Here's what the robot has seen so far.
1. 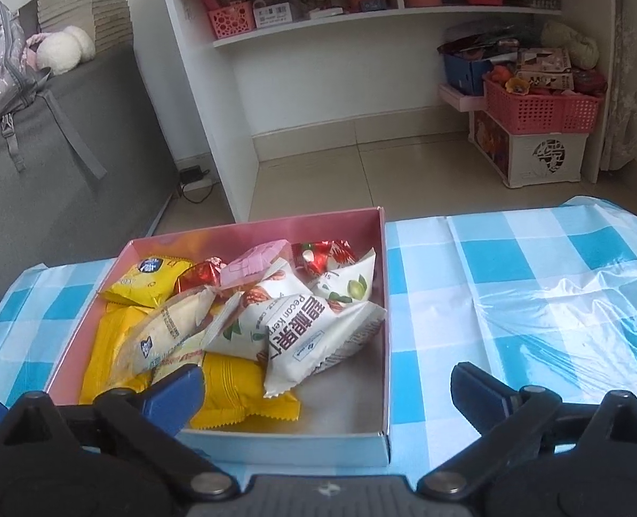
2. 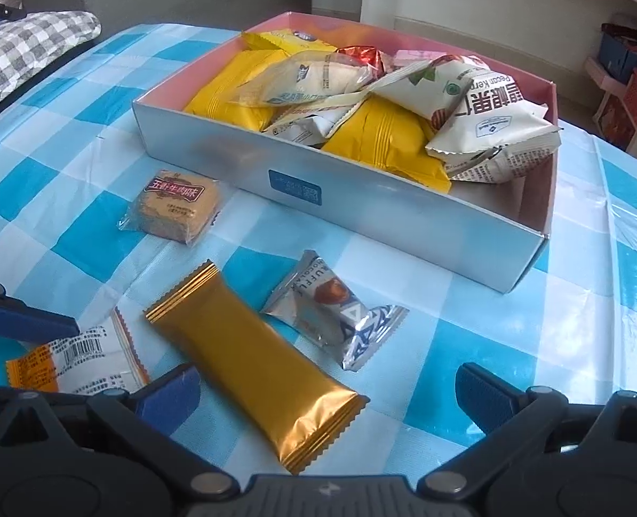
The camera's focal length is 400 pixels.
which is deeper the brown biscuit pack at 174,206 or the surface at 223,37 The surface at 223,37
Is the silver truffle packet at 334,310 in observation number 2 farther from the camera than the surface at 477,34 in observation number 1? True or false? False
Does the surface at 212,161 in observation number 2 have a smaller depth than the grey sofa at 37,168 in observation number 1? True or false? True
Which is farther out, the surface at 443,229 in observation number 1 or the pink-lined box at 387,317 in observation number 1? The surface at 443,229 in observation number 1
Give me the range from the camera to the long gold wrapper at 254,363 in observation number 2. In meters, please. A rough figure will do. Approximately 0.15m
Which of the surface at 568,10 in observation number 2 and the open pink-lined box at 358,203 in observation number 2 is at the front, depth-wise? The open pink-lined box at 358,203 in observation number 2
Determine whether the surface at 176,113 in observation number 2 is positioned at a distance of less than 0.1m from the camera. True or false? False
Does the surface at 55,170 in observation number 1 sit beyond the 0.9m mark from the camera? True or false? False
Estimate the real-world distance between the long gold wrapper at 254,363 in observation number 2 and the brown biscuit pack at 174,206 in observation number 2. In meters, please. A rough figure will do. Approximately 0.10m
